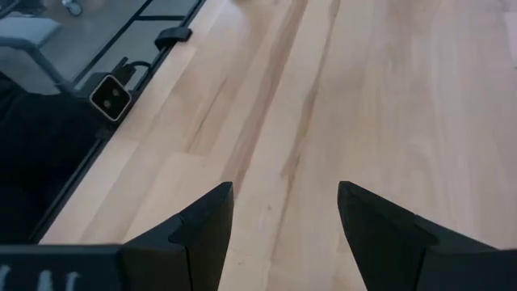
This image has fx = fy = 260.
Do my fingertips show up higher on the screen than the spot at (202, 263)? yes
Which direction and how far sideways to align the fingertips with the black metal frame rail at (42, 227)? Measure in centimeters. left by 23.5 centimetres
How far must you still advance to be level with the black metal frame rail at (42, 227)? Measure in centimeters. 12.5 centimetres
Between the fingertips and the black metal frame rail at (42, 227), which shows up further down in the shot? the black metal frame rail at (42, 227)
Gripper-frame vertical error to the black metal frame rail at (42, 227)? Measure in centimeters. down by 11.6 centimetres
